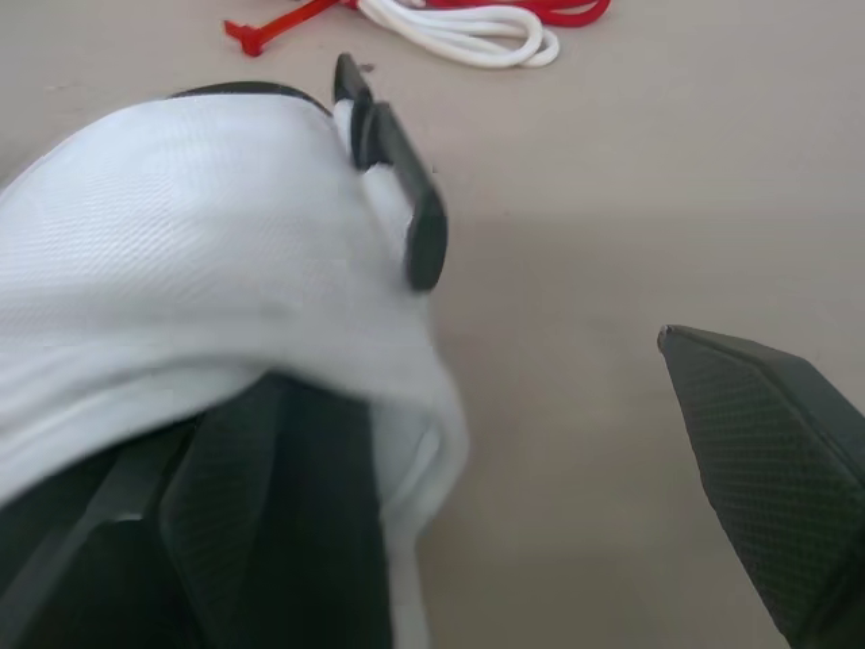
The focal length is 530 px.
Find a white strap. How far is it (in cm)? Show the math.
Location: (449, 33)
Edges: (393, 32), (557, 40)
Apparent span = √((557 − 393)² + (40 − 32)²) = 164 px
Physical span ≈ 6.4 cm
Distance from the camera = focal length × physical span ÷ apparent span = 530 × 6.4 ÷ 164 = 20.7 cm
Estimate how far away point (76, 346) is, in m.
0.061
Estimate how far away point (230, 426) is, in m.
0.068
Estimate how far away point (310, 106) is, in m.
0.108
